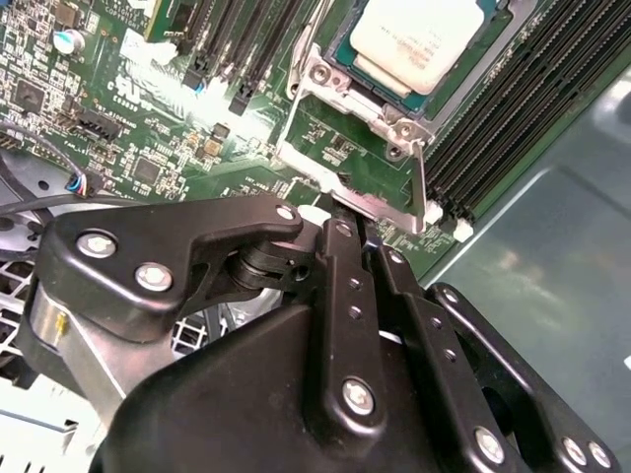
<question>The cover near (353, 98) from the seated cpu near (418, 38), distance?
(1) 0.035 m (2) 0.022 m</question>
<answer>(1) 0.035 m</answer>
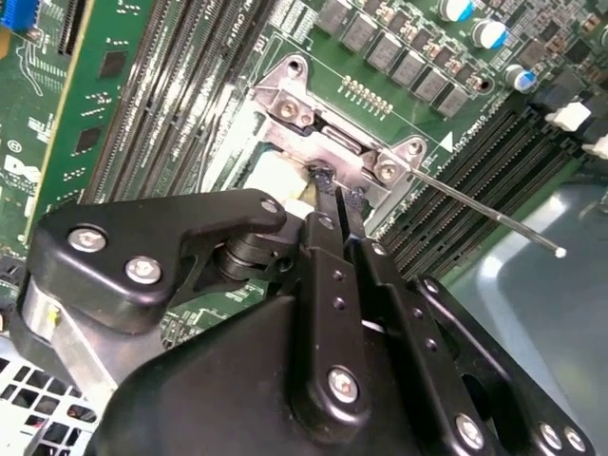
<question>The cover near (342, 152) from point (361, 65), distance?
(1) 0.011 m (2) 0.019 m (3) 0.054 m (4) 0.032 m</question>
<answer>(4) 0.032 m</answer>
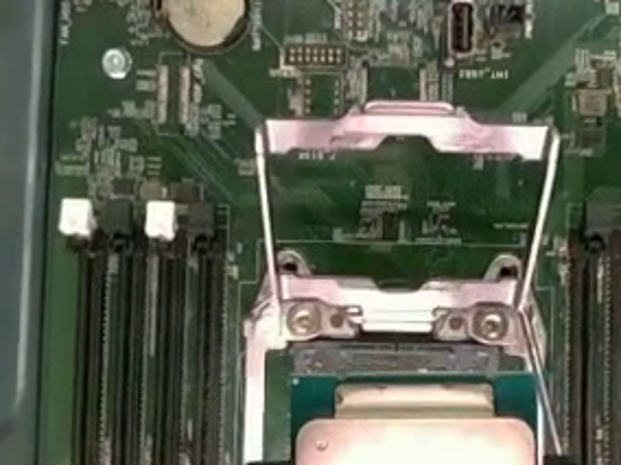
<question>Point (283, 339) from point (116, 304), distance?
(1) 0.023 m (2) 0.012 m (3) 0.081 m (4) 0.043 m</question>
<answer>(4) 0.043 m</answer>
